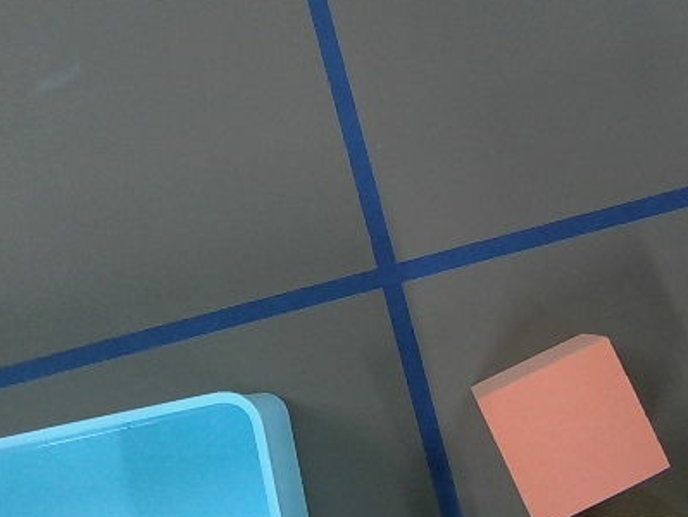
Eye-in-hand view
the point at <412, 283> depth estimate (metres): 0.41
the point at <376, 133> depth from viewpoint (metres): 0.41
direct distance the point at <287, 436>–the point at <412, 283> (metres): 0.10
